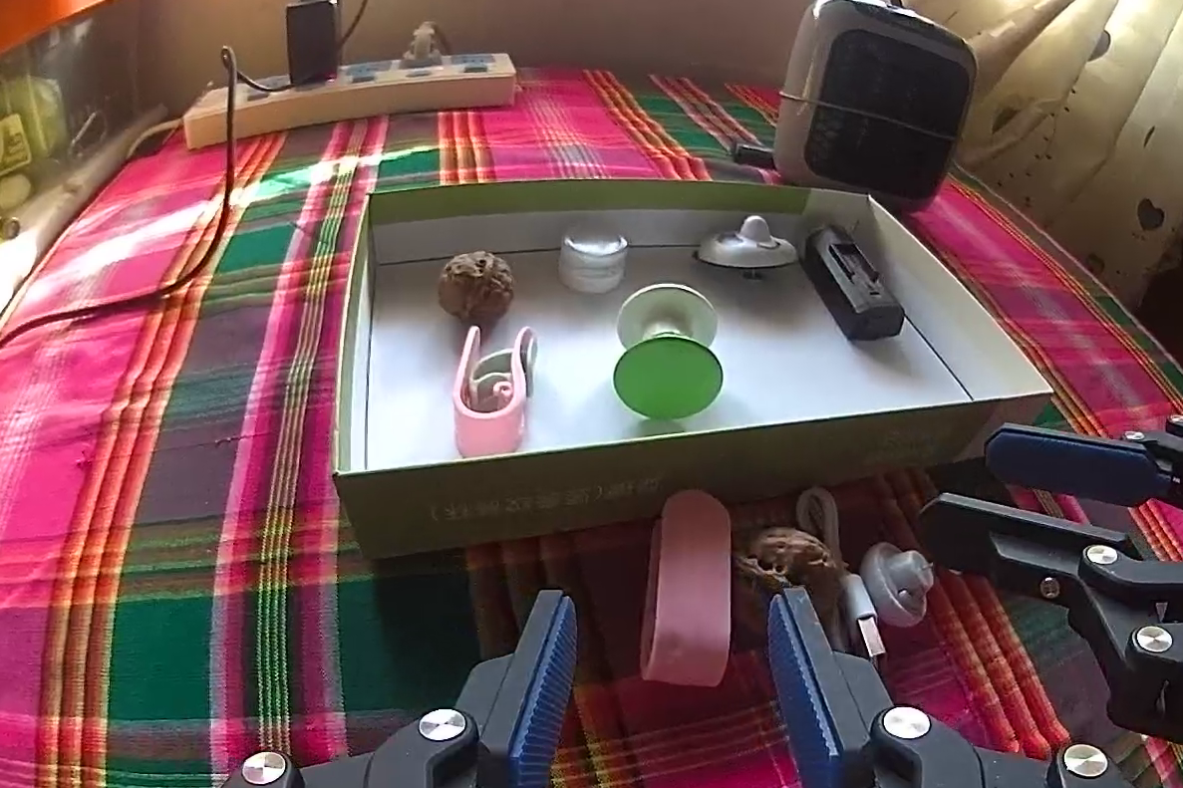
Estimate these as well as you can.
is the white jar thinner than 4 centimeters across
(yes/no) Yes
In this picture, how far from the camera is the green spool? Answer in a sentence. The camera is separated from the green spool by 17.9 centimeters.
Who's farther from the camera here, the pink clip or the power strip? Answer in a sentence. Looking at the pink clip and the power strip, the one further back is the power strip.
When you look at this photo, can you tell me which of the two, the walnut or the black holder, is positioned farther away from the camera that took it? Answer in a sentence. Measured from the camera, the farther of the walnut and the black holder is the black holder.
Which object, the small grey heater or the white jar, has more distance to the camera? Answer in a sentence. Comparing the white jar and the small grey heater, the more distant object is the small grey heater.
